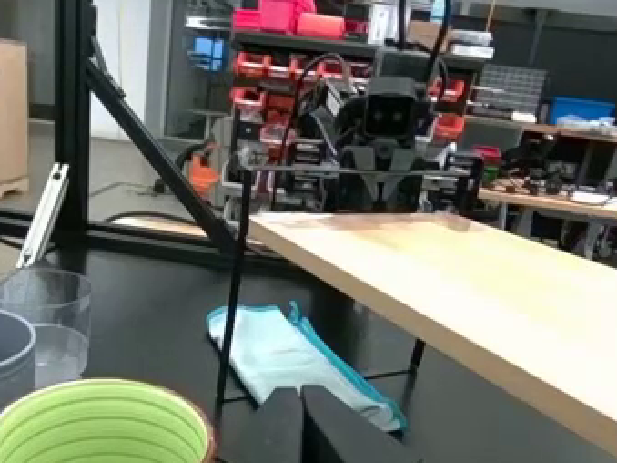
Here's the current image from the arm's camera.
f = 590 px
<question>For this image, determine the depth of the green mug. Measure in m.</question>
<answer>0.267</answer>
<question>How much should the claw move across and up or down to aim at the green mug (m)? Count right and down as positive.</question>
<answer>-0.075, +0.098</answer>
